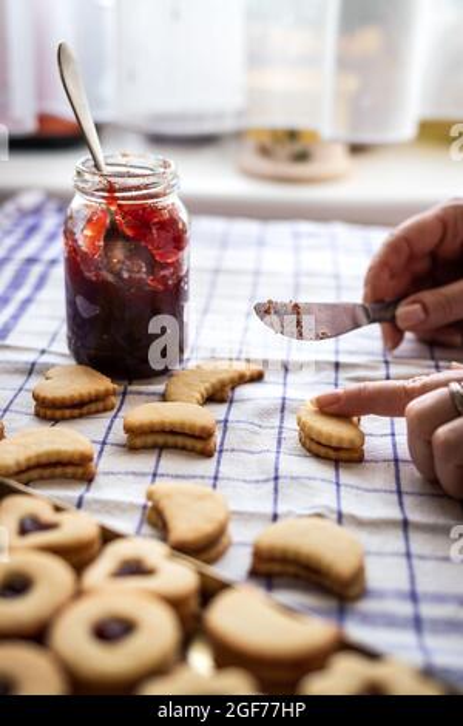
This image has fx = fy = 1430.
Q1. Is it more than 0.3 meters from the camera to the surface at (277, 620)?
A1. yes

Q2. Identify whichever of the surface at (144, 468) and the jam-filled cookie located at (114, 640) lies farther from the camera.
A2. the surface at (144, 468)

